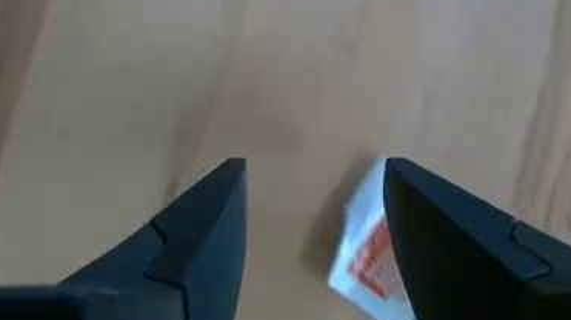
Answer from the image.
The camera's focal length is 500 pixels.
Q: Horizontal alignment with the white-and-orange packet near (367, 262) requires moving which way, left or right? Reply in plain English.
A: Looks like right.
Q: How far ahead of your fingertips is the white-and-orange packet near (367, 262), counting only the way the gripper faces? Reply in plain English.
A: 0.4 inches more.
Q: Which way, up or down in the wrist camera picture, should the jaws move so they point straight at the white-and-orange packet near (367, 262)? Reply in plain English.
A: Shift down, then it points at the white-and-orange packet near (367, 262).
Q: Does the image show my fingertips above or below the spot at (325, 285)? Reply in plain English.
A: In the image, the fingertips are above the spot at (325, 285).
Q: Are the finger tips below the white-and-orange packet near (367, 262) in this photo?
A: No.
